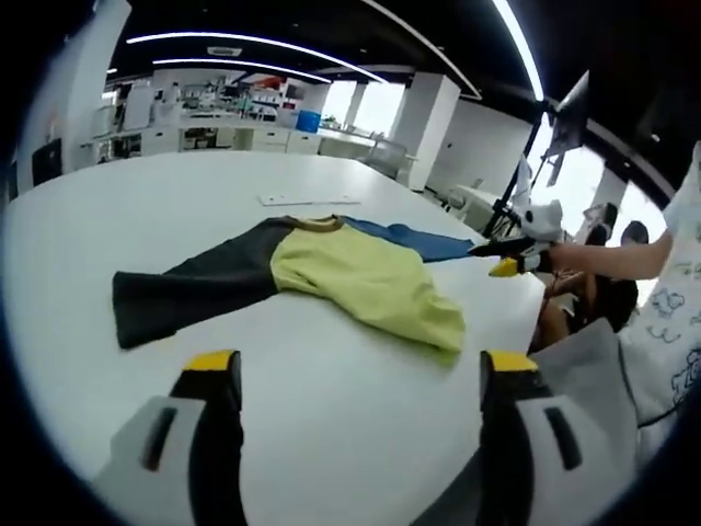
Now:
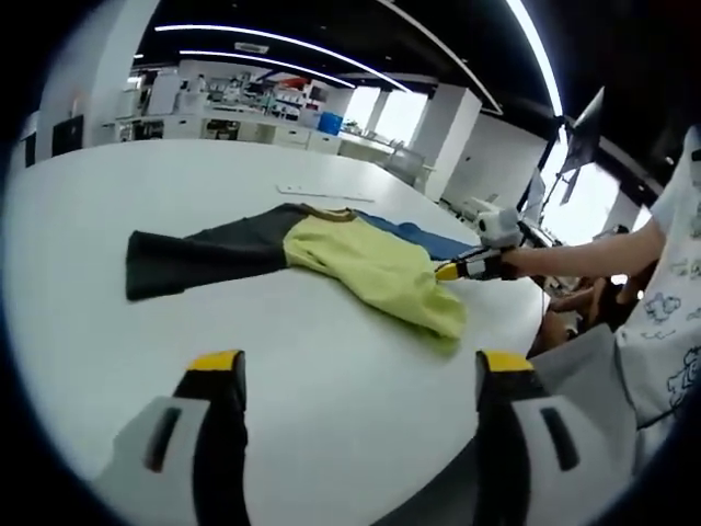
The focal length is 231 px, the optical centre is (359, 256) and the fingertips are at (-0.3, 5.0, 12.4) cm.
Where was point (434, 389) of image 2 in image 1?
[438, 405]
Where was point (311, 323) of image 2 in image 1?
[308, 352]
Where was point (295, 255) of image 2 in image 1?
[283, 279]
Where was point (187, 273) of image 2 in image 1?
[176, 313]
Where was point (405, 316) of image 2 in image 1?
[403, 333]
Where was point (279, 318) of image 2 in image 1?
[275, 350]
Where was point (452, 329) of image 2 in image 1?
[452, 341]
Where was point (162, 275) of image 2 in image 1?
[151, 318]
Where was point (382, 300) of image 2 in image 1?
[379, 319]
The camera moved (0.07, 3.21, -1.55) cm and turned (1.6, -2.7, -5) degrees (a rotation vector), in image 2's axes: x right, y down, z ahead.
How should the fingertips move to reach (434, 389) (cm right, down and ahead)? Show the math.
Same point in image 1: (438, 405)
Lens distortion: too large to triangulate
Depth by eye ≈ 22.1 cm
Right of the camera ≈ 8.6 cm
Down from the camera ≈ 15.1 cm
From the fingertips = (right, down, depth) − fingertips = (8.6, 15.1, 22.1) − (-0.3, 5.0, 12.4) = (8.9, 10.1, 9.7) cm
Is that point where the fingertips would close? no
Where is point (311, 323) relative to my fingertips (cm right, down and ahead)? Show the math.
Same point in image 1: (308, 352)
Lens distortion: too large to triangulate
Depth by eye ≈ 25.1 cm
Right of the camera ≈ -5.4 cm
Down from the camera ≈ 7.7 cm
From the fingertips = (right, down, depth) − fingertips = (-5.4, 7.7, 25.1) − (-0.3, 5.0, 12.4) = (-5.1, 2.7, 12.7) cm
Is that point where the fingertips would close? no
